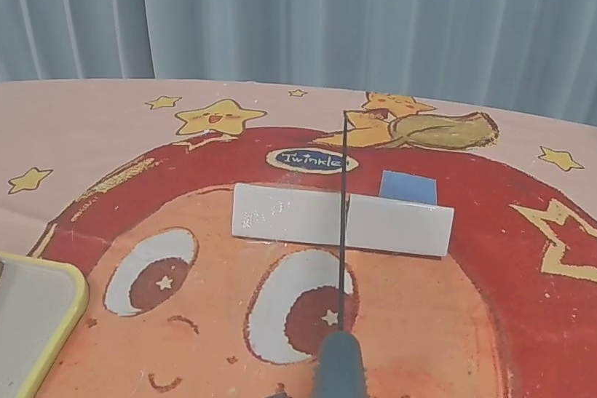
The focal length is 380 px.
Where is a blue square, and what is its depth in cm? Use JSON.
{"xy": [400, 186], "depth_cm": 25.3}
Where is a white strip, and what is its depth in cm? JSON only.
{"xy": [264, 213], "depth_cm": 19.7}
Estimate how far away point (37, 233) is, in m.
0.194
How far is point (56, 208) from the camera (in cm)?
21.5
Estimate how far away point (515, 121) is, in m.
0.363
